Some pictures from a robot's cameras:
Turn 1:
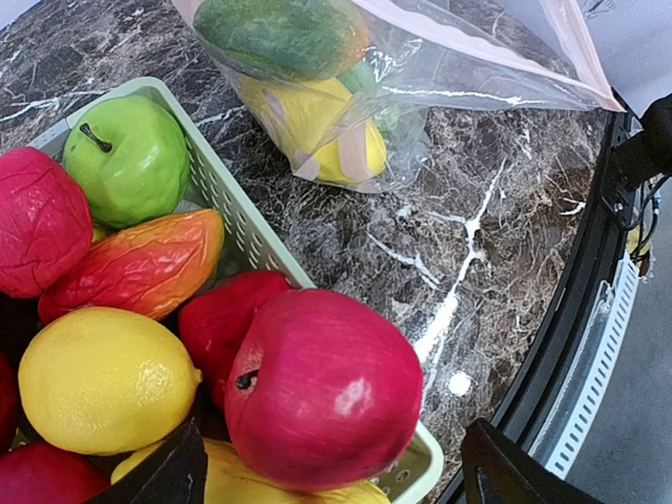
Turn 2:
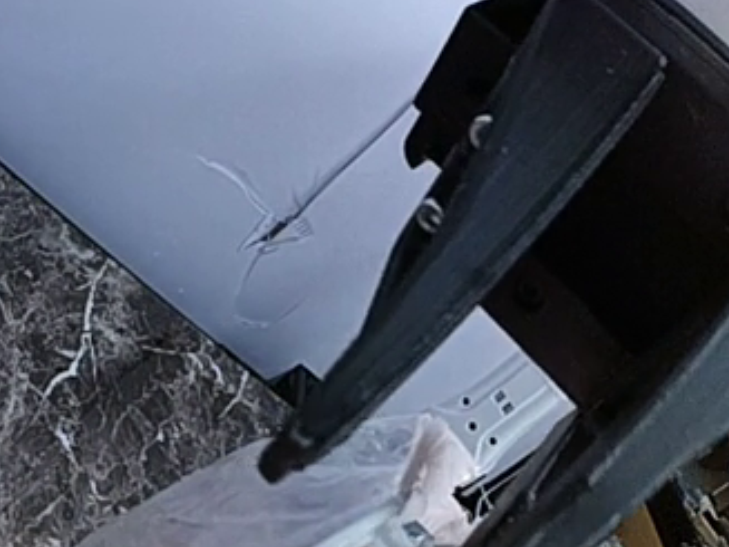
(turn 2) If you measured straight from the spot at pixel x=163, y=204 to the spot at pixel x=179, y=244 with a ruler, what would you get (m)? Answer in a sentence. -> Taking depth into account, the spot at pixel x=163, y=204 and the spot at pixel x=179, y=244 are 0.044 m apart.
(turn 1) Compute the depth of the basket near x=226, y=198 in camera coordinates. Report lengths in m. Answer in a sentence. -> As far as I can tell, the basket near x=226, y=198 is 0.195 m from the camera.
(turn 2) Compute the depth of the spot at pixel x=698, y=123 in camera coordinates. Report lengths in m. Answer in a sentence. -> The estimated depth of the spot at pixel x=698, y=123 from the camera is 0.112 m.
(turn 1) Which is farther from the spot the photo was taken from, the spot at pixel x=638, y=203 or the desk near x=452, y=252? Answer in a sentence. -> Measured from the camera, the farther of the spot at pixel x=638, y=203 and the desk near x=452, y=252 is the spot at pixel x=638, y=203.
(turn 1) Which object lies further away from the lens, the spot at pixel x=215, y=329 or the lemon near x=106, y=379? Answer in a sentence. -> Of the spot at pixel x=215, y=329 and the lemon near x=106, y=379, the more distant from the viewpoint is the spot at pixel x=215, y=329.
